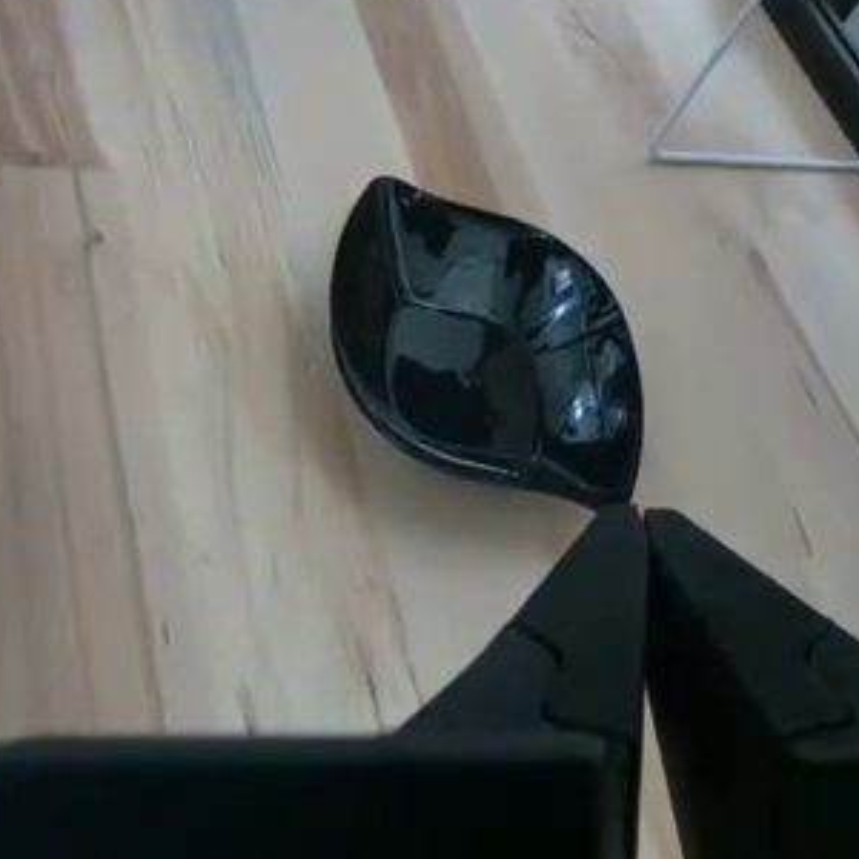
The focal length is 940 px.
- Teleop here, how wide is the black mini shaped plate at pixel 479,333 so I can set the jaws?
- 8.4 cm
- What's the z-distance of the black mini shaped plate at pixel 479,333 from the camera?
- 24.6 cm
